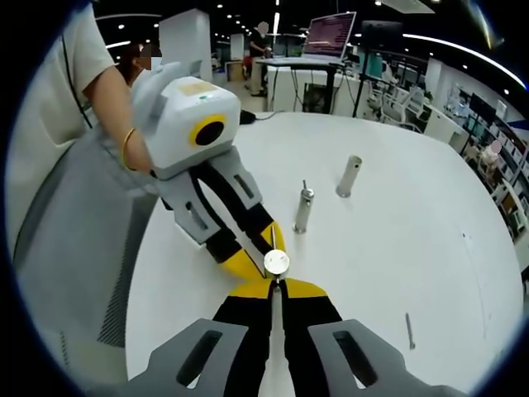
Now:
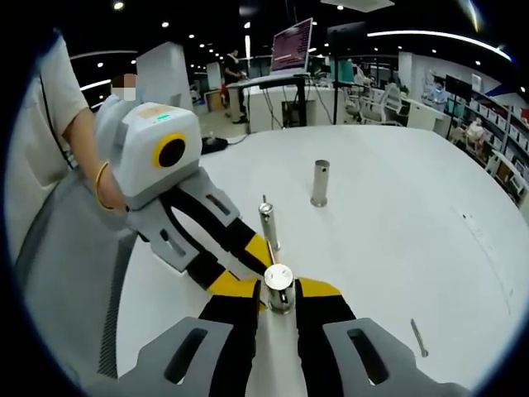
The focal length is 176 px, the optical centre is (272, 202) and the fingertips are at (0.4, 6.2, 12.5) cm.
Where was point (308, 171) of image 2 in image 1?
[337, 162]
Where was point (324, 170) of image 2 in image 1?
[356, 166]
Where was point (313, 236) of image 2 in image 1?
[336, 223]
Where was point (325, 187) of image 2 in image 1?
[352, 181]
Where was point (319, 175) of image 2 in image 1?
[350, 169]
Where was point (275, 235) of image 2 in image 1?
[307, 219]
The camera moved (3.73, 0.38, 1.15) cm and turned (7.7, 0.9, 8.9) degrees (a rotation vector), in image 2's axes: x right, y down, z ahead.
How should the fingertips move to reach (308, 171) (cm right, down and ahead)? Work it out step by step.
Match in image 1: (337, 162)
Lens distortion: too large to triangulate
Depth by eye ≈ 31.7 cm
Right of the camera ≈ 6.6 cm
Down from the camera ≈ -5.7 cm
Offset = (right, down, depth) - fingertips = (6.6, -5.7, 31.7) - (0.4, 6.2, 12.5) = (6.2, -11.9, 19.2) cm
Is that point where the fingertips would close? no
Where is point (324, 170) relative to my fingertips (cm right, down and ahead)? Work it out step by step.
Match in image 1: (356, 166)
Lens distortion: too large to triangulate
Depth by eye ≈ 21.0 cm
Right of the camera ≈ 6.4 cm
Down from the camera ≈ -3.9 cm
Offset = (right, down, depth) - fingertips = (6.4, -3.9, 21.0) - (0.4, 6.2, 12.5) = (6.0, -10.1, 8.5) cm
Is that point where the fingertips would close? no
